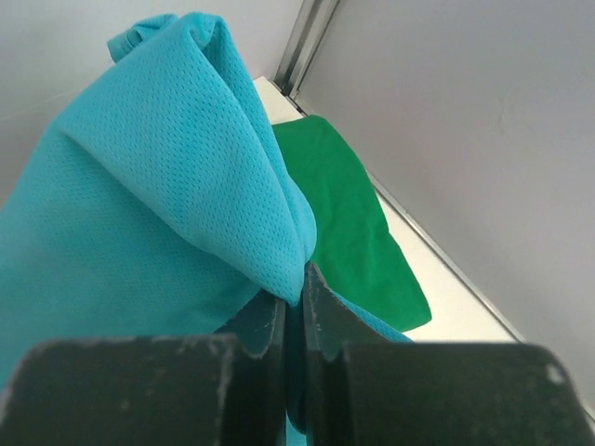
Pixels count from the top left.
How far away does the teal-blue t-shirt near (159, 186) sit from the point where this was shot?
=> Roughly 10.4 cm.
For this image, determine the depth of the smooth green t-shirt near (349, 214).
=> About 33.2 cm.
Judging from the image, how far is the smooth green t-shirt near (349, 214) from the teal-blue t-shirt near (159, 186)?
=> Roughly 24.3 cm.
